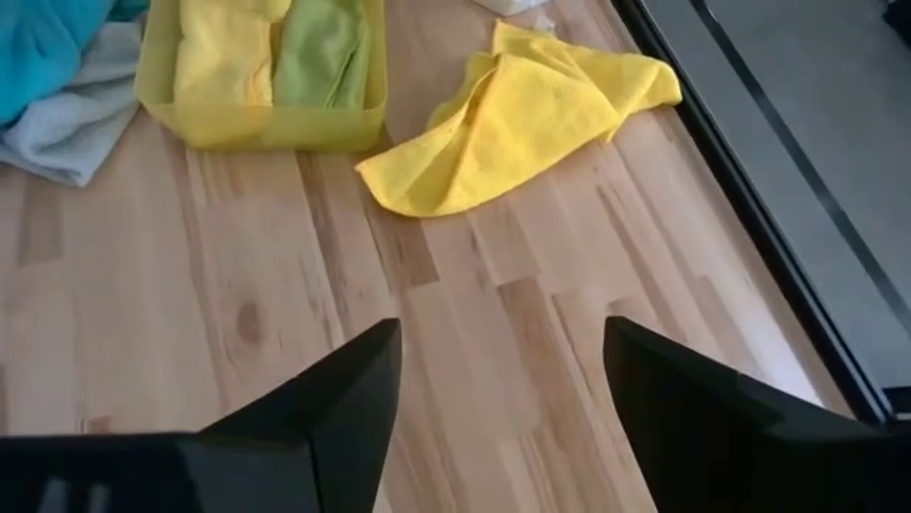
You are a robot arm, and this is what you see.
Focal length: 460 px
Should you shift left or right to be lined up with the cloth seen at 548,94?
Right.

How far in front of the tool tip does the cloth seen at 548,94 sit along the approach axis, ignoring sideways offset?
36.3 cm.

Point the gripper at the cloth seen at 548,94: going by the camera picture, up or down?
Up.

